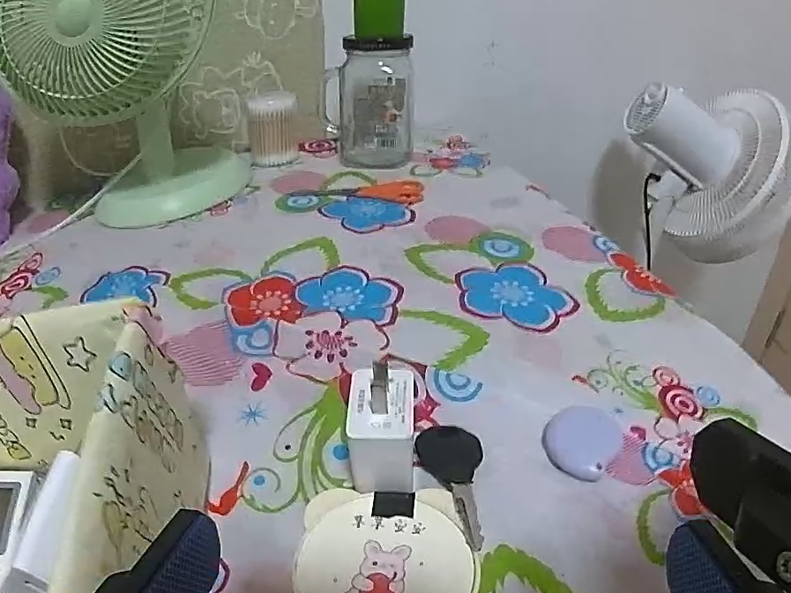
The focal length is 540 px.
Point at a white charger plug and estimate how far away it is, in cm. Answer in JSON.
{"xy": [381, 427], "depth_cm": 21.2}
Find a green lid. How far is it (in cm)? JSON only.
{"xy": [378, 15], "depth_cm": 45.1}
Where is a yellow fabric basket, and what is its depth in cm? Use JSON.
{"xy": [143, 441], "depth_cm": 15.7}
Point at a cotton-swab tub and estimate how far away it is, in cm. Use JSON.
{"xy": [271, 128], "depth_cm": 53.4}
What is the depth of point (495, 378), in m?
0.300
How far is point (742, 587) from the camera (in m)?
0.073
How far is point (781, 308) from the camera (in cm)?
115.9
